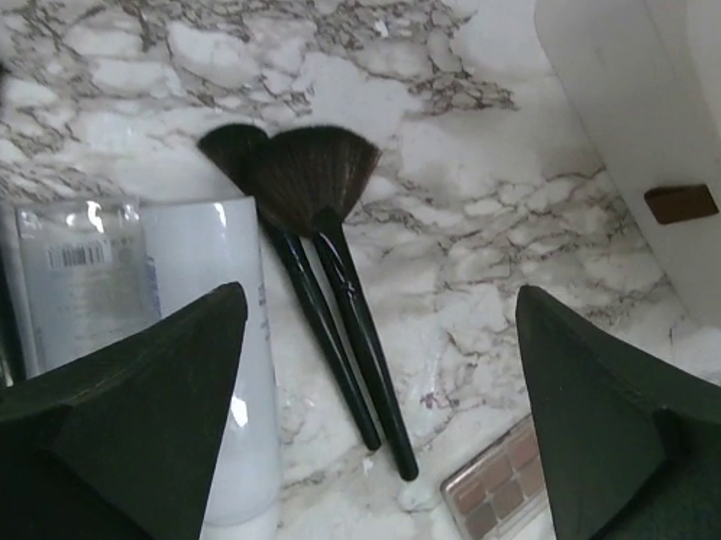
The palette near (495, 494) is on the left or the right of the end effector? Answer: right
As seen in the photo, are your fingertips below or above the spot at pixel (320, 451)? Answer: above
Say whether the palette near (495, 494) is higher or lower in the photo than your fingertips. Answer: lower
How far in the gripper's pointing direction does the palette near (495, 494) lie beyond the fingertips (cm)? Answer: 1.0
